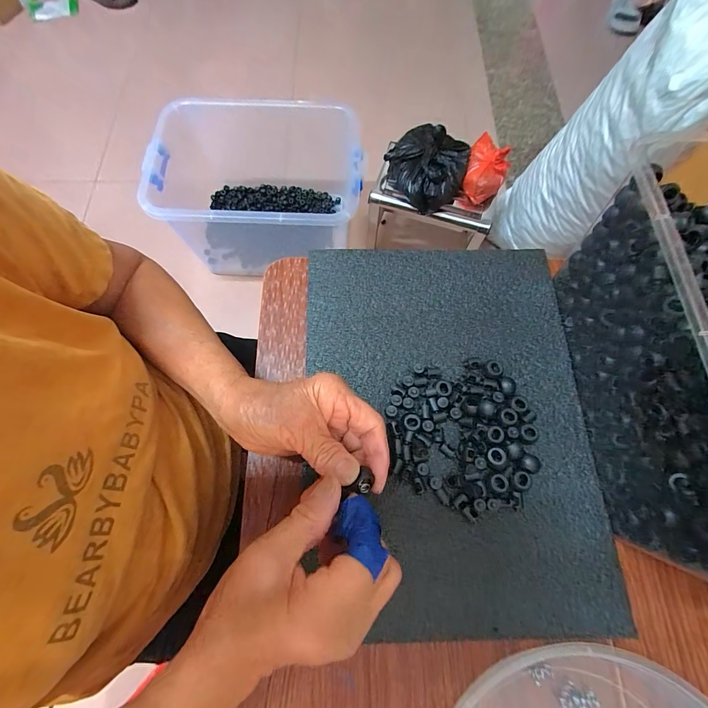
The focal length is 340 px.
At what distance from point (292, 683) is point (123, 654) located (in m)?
0.154

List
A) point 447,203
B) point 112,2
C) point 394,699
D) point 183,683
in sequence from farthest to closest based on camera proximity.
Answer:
point 112,2 → point 447,203 → point 394,699 → point 183,683

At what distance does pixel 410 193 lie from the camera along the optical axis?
0.752m

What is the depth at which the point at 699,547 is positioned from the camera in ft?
0.655

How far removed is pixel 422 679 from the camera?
0.812 feet

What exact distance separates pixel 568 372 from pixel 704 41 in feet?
1.596

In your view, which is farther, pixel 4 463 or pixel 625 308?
pixel 625 308

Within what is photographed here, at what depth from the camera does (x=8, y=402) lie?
0.591ft

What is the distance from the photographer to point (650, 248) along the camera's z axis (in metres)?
0.228

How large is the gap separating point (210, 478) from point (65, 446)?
13.6cm

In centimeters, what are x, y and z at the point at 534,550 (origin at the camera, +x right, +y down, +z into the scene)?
(14.2, 15.5, 26.7)

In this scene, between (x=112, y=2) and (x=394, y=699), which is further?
(x=112, y=2)

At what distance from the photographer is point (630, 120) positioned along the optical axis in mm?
511

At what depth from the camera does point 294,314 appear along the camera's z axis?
34.1 cm

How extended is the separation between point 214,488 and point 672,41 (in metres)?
0.774

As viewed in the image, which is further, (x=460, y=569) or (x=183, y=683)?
(x=460, y=569)

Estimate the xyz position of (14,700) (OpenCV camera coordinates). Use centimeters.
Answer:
(-18.4, 18.7, 18.3)

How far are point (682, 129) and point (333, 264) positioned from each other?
20.74 inches

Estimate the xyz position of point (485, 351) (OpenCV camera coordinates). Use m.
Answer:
(0.125, -0.002, 0.321)

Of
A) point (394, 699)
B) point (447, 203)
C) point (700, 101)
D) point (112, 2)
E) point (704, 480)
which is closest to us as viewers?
point (704, 480)

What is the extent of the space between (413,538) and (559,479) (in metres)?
0.133

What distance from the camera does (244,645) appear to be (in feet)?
0.542

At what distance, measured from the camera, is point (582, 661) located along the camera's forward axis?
249 millimetres
